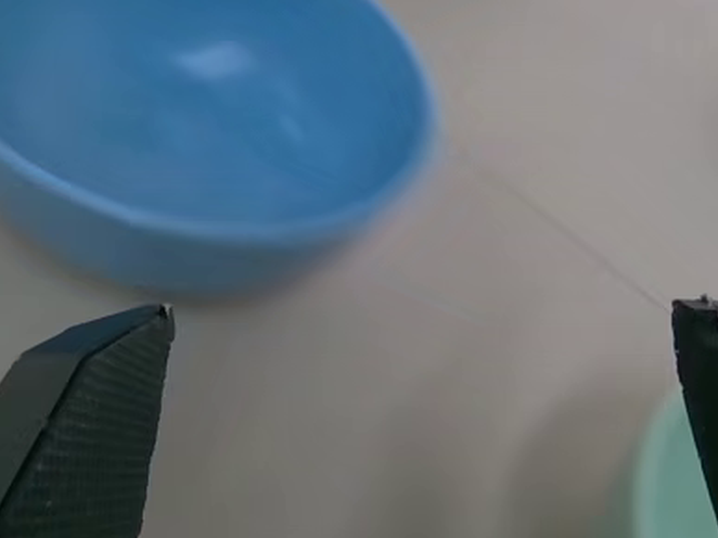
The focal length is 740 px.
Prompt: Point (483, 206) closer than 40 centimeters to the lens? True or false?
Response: True

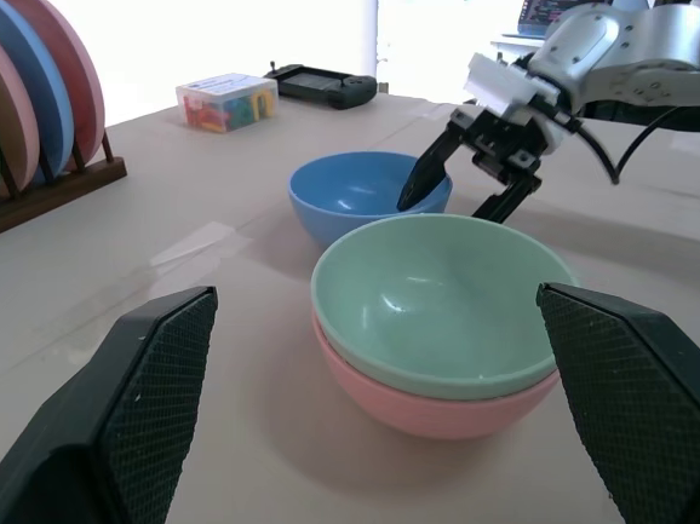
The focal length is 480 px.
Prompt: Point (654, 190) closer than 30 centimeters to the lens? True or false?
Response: False

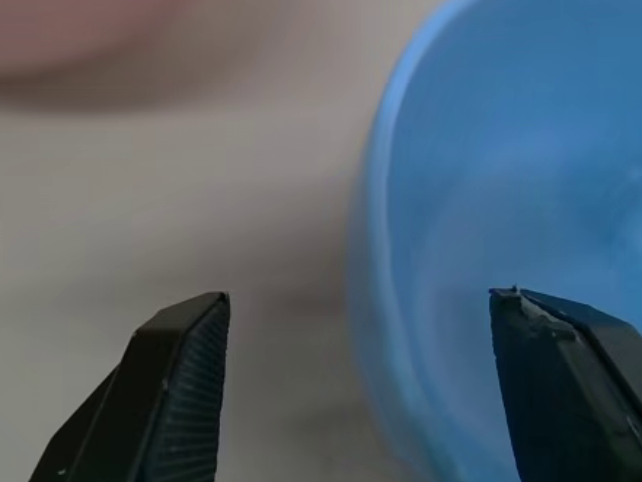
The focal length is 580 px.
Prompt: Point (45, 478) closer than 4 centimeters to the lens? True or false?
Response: False

